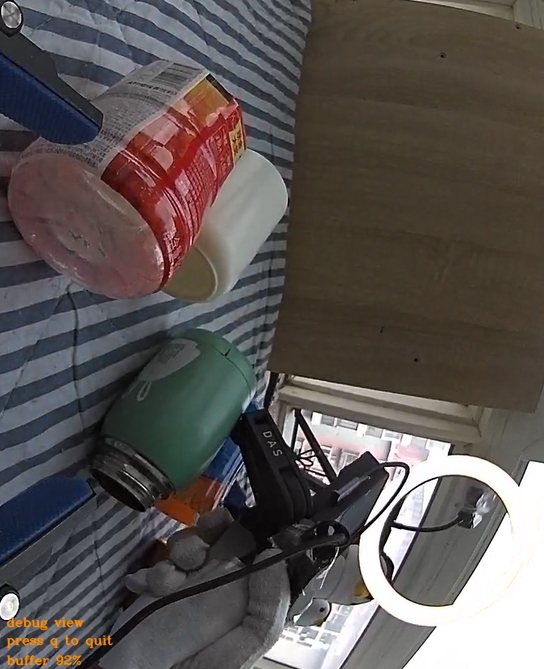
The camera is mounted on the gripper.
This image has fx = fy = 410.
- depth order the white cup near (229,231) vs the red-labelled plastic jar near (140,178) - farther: the white cup
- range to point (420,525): 22.3 inches
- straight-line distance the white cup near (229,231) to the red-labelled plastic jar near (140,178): 4.0 inches
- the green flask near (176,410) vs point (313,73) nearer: the green flask near (176,410)
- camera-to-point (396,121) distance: 17.7 inches
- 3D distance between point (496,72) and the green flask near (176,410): 21.7 inches
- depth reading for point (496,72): 15.6 inches
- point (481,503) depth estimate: 20.9 inches
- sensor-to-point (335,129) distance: 18.5 inches
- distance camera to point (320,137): 18.7 inches
